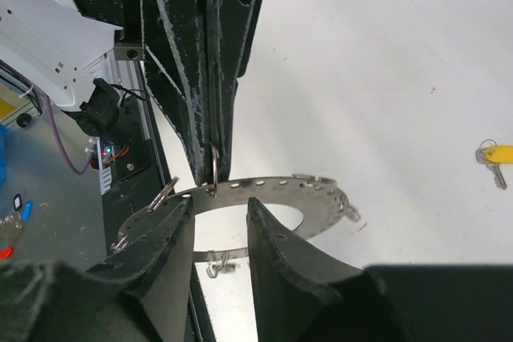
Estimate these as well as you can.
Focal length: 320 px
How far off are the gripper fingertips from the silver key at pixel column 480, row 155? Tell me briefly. Approximately 38.2 centimeters.
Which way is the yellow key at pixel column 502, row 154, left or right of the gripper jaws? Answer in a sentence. It's right for the yellow key at pixel column 502, row 154.
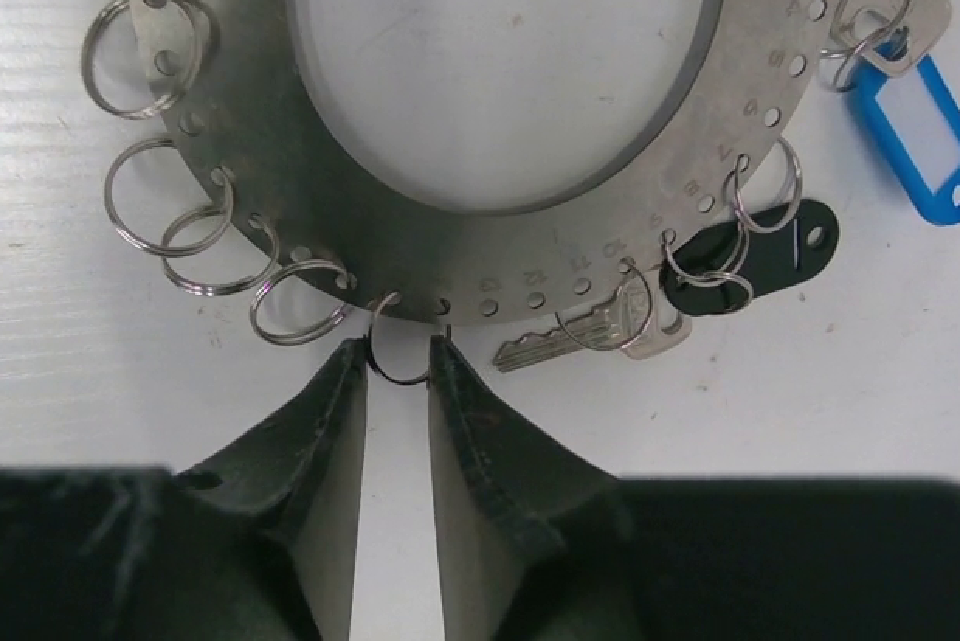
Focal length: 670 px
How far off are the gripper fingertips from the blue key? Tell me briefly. Approximately 13.8 centimeters.
